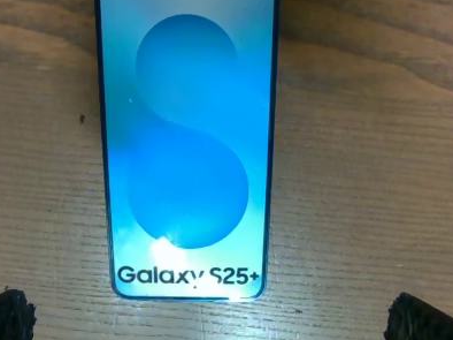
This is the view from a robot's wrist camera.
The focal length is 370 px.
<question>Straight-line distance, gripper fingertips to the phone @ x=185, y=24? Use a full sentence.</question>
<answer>Right now, the phone is 11.3 cm from the gripper tips.</answer>
